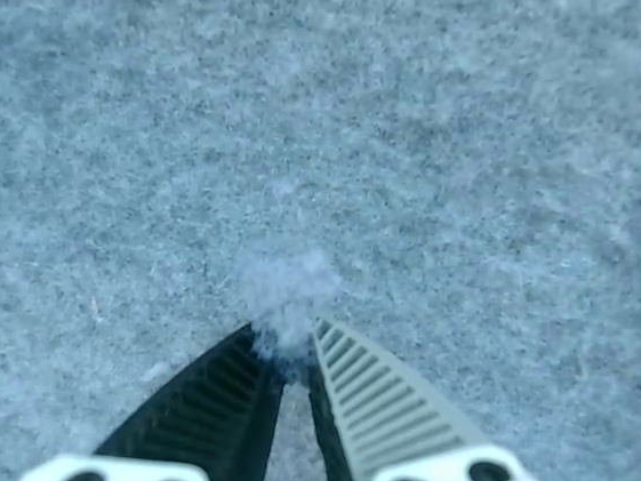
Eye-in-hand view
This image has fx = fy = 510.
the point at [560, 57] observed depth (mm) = 118
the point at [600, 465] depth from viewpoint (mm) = 141
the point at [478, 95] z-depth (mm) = 121
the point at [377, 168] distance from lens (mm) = 126
